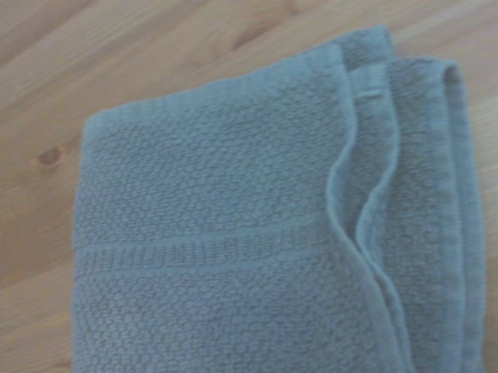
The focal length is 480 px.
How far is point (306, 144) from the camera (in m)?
0.224
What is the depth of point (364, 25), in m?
0.252
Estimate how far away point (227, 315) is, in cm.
21.5
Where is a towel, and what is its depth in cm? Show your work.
Position in the image: (278, 217)
Edges: (76, 199), (478, 199)
Apparent size = 478 − 76 = 402 px
Physical size ≈ 19.9 cm
Depth = focal length × physical size ÷ apparent size = 480 × 19.9 ÷ 402 = 23.8 cm
